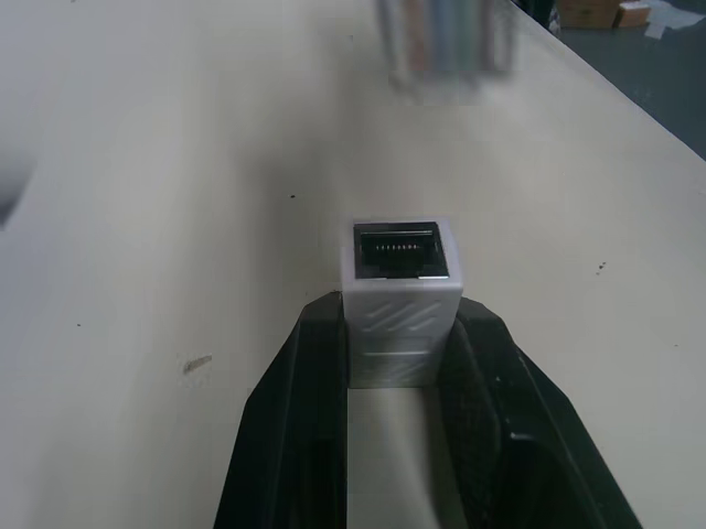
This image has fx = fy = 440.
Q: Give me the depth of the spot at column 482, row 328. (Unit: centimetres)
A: approximately 7.7 centimetres
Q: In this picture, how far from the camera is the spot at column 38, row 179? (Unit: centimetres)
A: approximately 15.1 centimetres
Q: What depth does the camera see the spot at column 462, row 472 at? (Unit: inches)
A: approximately 2.9 inches
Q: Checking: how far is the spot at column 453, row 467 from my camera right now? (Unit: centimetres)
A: approximately 8.1 centimetres
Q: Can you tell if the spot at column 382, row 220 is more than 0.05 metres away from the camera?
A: yes
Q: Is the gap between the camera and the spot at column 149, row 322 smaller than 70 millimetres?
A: no
